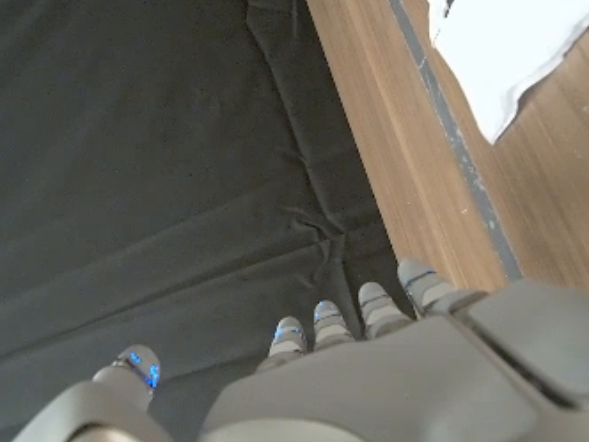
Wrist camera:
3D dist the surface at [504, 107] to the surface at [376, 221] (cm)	33.3
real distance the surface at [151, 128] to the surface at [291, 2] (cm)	30.2
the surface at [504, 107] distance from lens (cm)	19.9
